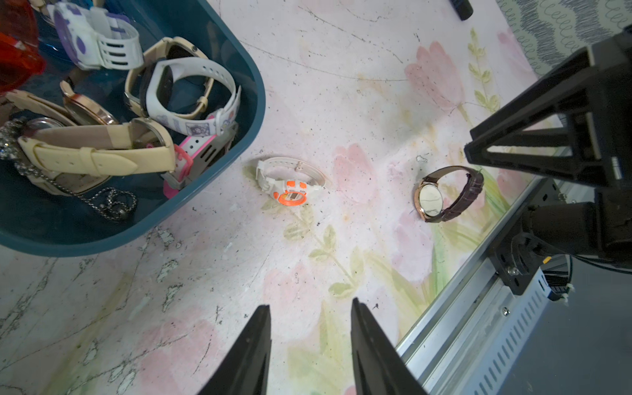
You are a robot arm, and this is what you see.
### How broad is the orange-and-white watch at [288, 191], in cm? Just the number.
6.0

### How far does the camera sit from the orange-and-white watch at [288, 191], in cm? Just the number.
19.0

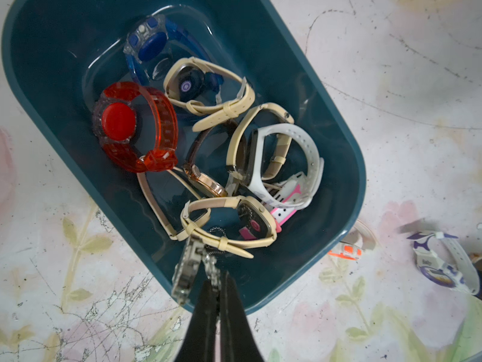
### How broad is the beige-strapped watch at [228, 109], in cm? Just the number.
4.7

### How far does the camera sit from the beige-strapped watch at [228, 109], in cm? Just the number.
14.7

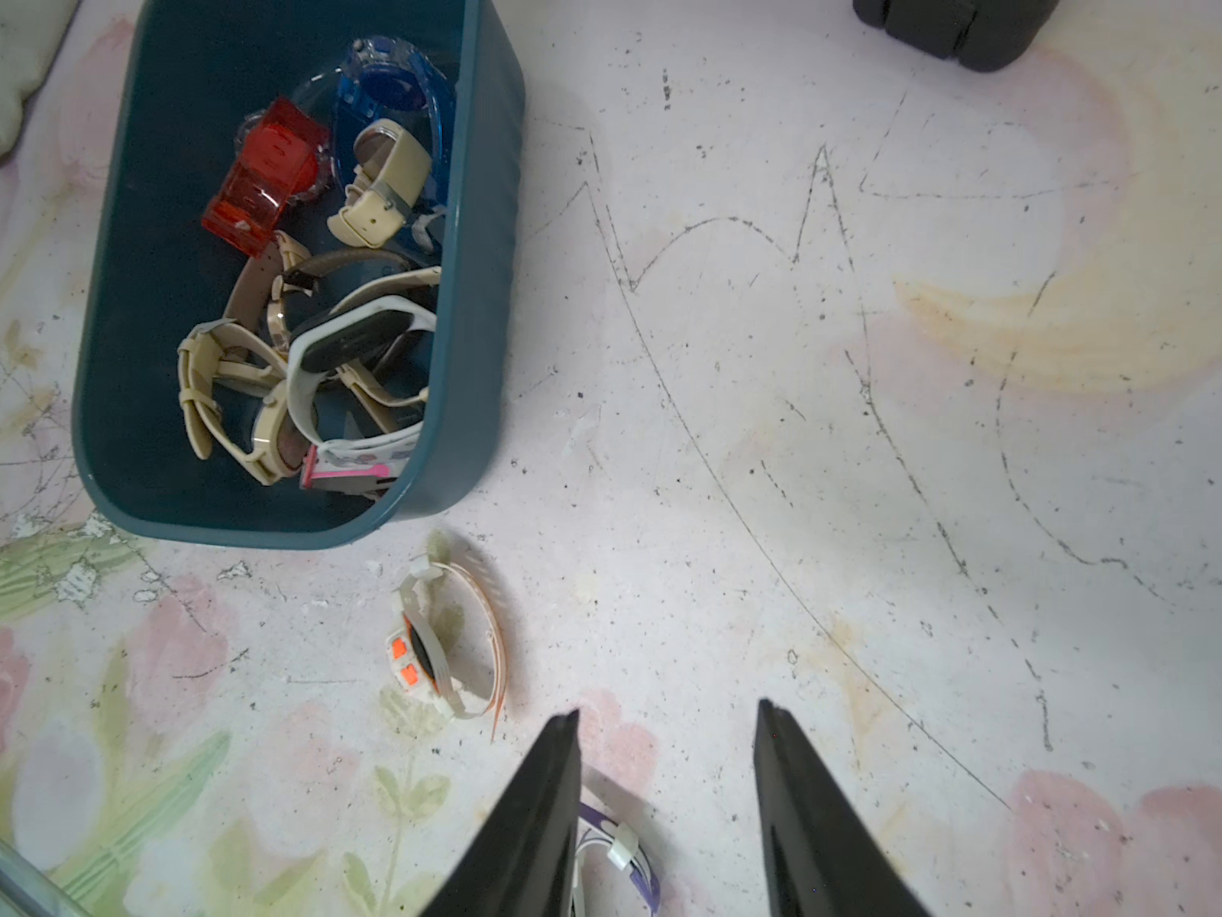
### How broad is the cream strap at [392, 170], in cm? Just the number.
2.7

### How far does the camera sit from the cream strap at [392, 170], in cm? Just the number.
20.8

